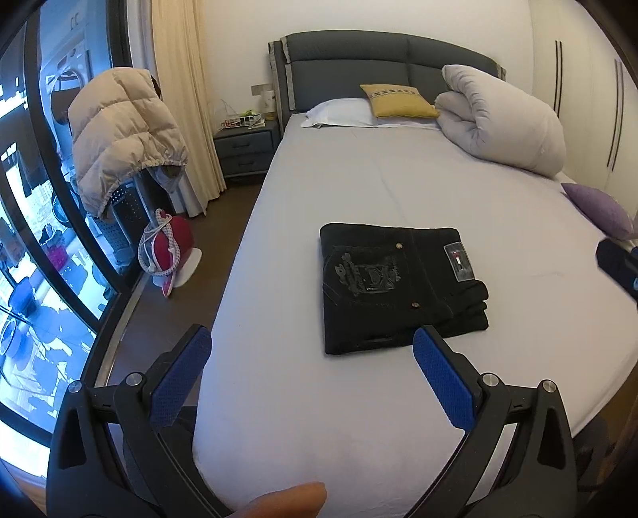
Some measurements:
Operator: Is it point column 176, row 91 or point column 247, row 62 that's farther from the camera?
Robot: point column 247, row 62
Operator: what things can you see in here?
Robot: bed, folded black garment, pillows, rolled duvet, nightstand, puffer jacket, curtain, wardrobe, glass door
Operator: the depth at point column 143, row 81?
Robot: approx. 63.4 centimeters
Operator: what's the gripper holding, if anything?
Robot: nothing
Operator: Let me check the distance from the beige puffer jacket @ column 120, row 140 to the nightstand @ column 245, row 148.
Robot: approx. 119.5 centimeters
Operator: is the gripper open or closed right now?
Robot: open
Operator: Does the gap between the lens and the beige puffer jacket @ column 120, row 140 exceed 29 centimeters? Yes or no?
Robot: yes
